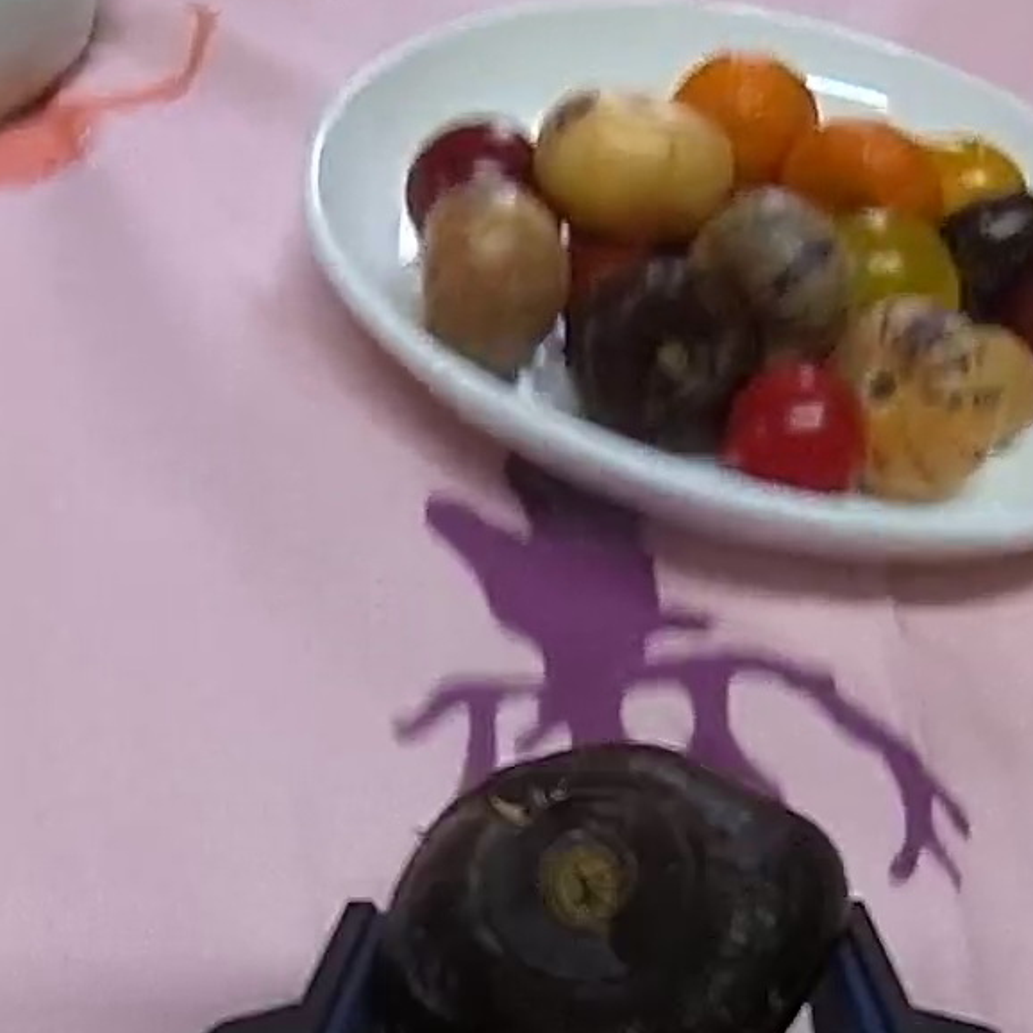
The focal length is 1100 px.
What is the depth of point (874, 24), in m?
0.409
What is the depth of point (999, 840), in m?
0.204
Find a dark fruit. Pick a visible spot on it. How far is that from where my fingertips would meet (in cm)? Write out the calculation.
Where the fingertips would meet: at (597, 930), depth ≈ 13.1 cm
Dark fruit: at (612, 949), depth ≈ 10.3 cm
Ahead = object depth - fingertip depth = 10.3 - 13.1 = -2.8 cm
Right of the fingertips ≈ 0.1 cm
Down from the fingertips ≈ -0.5 cm
Distance = √(ahead² + right² + down²) = √((-2.8)² + 0.1² + (-0.5)²) = 2.8 cm
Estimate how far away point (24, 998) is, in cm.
16.2
